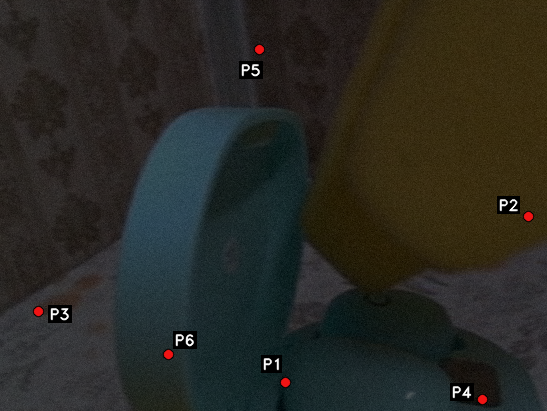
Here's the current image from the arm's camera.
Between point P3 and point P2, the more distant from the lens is point P3.
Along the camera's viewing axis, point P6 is 67mm out.
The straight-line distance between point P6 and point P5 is 886mm.
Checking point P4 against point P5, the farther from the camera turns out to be point P5.
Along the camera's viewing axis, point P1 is 84mm out.
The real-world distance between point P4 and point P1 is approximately 25mm.
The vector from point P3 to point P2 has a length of 665mm.
